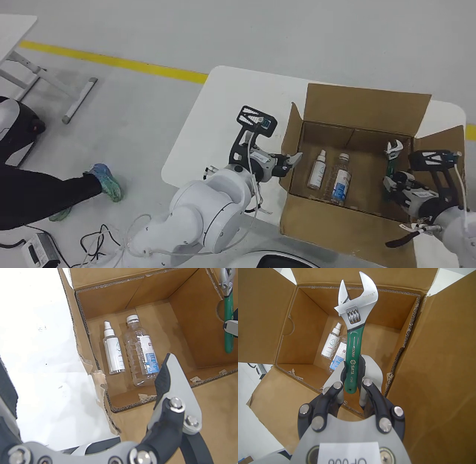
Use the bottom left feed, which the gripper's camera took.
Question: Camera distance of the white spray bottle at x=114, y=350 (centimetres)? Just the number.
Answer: 42.2

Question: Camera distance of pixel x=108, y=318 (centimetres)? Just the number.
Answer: 46.5

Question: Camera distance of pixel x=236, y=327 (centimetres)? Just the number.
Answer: 31.8

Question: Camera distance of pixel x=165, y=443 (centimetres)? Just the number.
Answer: 7.9

